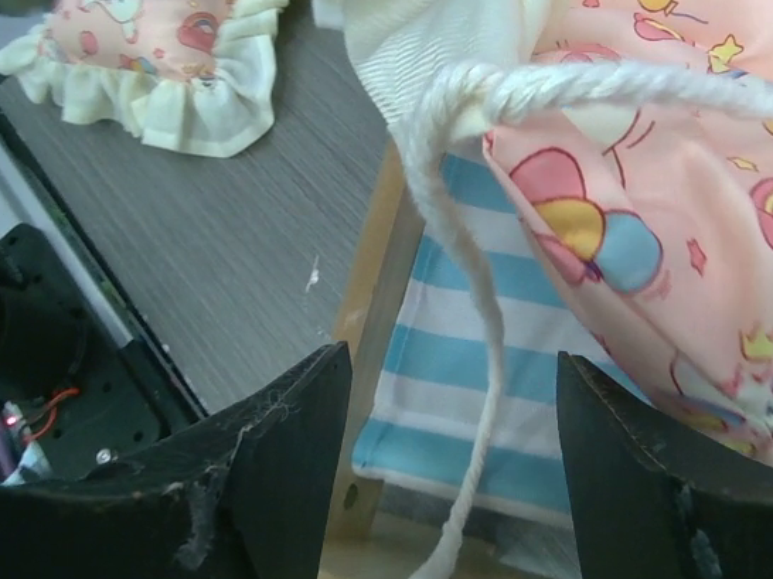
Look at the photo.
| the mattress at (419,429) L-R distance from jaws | Left: 0.013 m. |
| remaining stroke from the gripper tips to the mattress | 0.026 m. |
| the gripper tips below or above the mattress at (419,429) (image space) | Above. |
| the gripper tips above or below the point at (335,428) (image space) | Above. |
